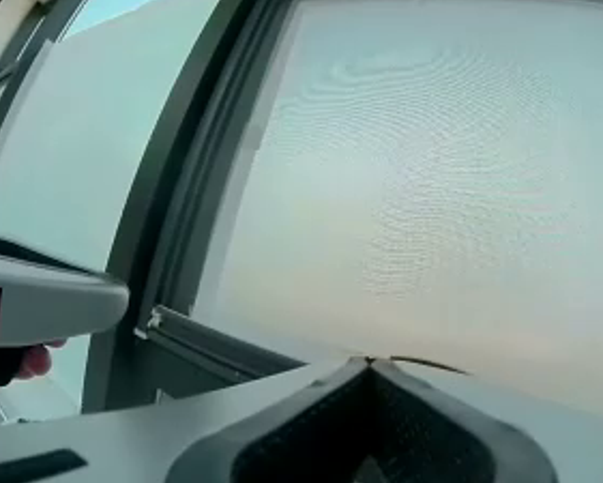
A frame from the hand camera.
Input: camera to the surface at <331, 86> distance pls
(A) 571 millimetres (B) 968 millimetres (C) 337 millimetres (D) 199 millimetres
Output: A
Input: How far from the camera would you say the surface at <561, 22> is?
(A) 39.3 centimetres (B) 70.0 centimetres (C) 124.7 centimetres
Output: A
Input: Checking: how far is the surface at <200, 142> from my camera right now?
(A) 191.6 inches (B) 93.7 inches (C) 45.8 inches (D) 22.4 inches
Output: D
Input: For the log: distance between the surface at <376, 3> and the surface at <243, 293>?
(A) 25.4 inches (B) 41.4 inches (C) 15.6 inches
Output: A
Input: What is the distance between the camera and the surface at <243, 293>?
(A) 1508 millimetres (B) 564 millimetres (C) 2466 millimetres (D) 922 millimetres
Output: B
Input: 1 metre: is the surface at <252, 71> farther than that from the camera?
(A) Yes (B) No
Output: B
